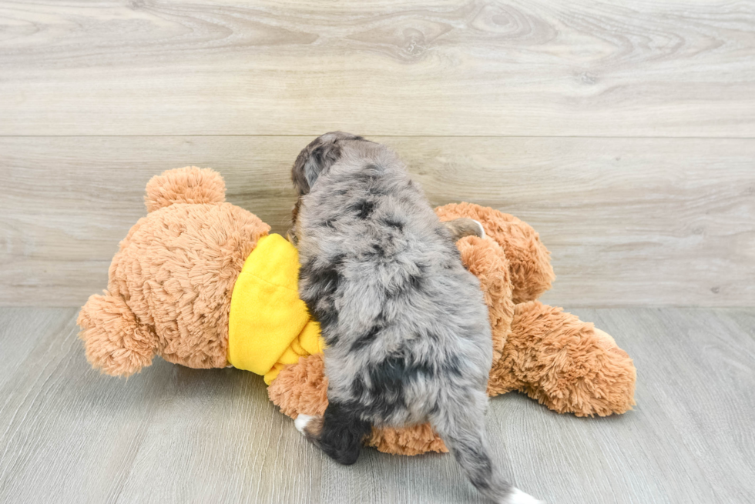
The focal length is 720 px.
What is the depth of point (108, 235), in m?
0.721
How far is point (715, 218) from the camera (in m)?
0.735
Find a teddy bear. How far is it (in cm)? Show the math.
Location: (273, 336)
Endpoints: (112, 278), (628, 355)
Size in the image = √((628 − 112)² + (355 − 278)²) = 522 px
Actual size ≈ 43.0 cm
Distance = focal length × actual size / size in the image = 720 × 43.0 / 522 = 59.3 cm
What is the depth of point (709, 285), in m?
0.768
